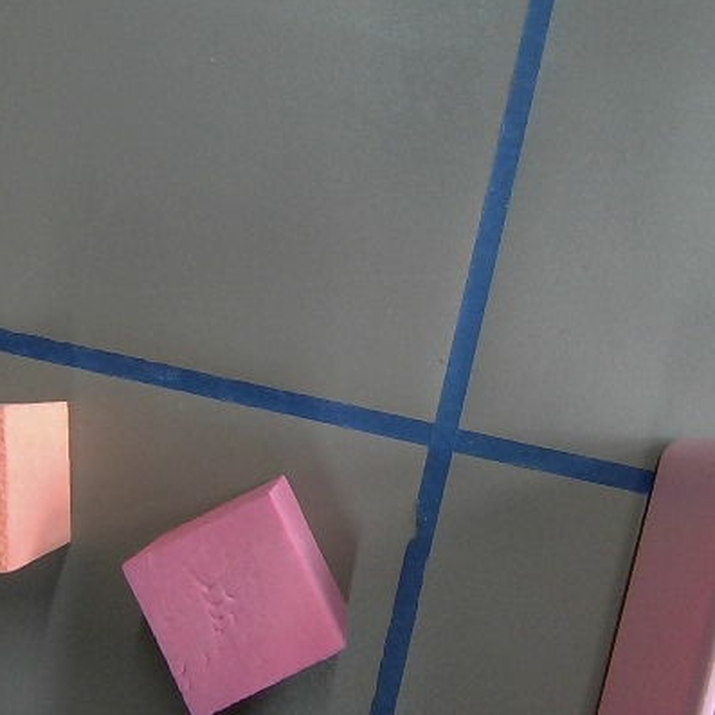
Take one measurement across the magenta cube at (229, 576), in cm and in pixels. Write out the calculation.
Actual size ≈ 6.4 cm
Edges: (201, 517), (279, 681)
Size in pixels = sqrt((279 - 201)^2 + (681 - 517)^2) = 182 px
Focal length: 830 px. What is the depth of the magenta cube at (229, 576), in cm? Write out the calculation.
Distance = focal length * actual size / size in pixels = 830 * 6.4 / 182 = 29.2 cm
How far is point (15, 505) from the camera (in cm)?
30.3
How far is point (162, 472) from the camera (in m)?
0.356
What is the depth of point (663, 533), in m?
0.315
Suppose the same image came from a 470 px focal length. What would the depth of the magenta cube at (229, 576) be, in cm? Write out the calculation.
Distance = focal length * actual size / size in pixels = 470 * 6.4 / 182 = 16.5 cm
